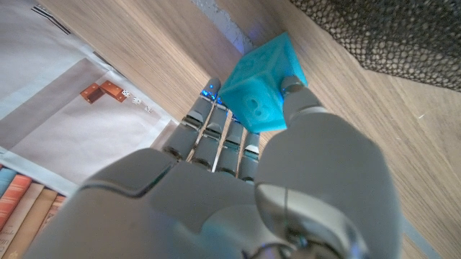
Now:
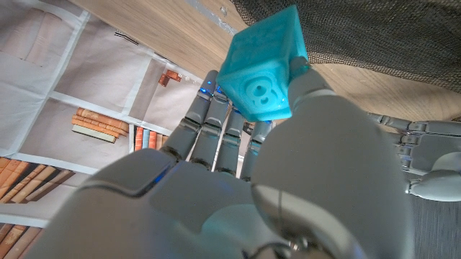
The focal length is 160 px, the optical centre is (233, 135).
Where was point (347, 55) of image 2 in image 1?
out of view
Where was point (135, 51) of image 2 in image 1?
[57, 40]
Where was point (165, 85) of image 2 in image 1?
[91, 101]
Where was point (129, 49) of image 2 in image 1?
[48, 34]
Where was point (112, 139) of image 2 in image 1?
out of view
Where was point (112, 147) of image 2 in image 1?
out of view
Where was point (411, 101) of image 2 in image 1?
out of view
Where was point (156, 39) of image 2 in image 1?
[87, 24]
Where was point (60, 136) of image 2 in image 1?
out of view
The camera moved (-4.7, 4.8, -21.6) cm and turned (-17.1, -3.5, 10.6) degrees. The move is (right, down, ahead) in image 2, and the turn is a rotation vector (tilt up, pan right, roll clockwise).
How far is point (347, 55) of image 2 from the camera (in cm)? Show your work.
In image 1: out of view, so can't triangulate
Estimated depth ≈ 26.9 cm
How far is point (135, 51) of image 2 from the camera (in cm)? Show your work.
In image 1: (57, 40)
Lens distortion: small, but non-square pixels can throw off triangulation
Estimated depth ≈ 48.6 cm
